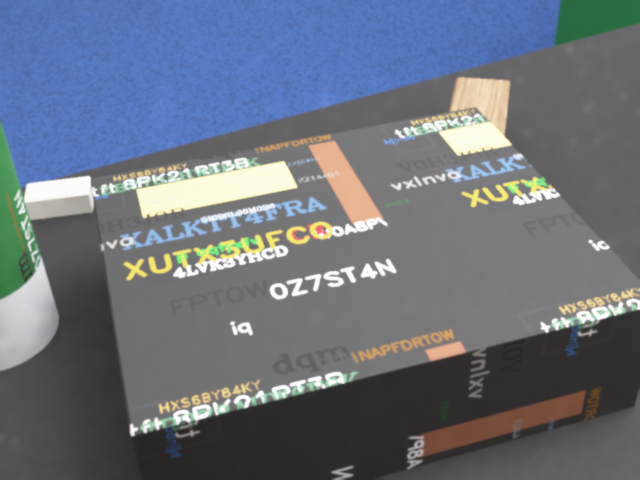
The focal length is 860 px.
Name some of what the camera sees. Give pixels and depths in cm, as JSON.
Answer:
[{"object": "box", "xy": [358, 304], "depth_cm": 34.4}]

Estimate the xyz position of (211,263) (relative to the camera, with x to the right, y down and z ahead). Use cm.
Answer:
(-4.6, 1.0, 36.8)

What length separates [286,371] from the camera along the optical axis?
316mm

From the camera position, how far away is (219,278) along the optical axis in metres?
0.36

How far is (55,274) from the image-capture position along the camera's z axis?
0.47m

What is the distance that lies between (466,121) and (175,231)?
0.17 metres

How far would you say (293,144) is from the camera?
44.5cm

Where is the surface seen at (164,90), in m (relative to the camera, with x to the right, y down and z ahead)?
(-0.456, -0.438, 2.522)

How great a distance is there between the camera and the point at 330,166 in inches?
16.79

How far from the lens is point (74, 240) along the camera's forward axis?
489mm

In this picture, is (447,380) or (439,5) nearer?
(447,380)

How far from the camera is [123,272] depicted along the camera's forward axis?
366 mm

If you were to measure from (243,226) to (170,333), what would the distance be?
0.07m

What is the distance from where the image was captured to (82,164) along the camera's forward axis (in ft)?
7.25

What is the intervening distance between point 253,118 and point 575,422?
2061 millimetres

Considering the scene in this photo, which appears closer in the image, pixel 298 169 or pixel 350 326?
pixel 350 326

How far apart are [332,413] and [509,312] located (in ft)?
0.26

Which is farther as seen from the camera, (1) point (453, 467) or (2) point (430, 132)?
(2) point (430, 132)
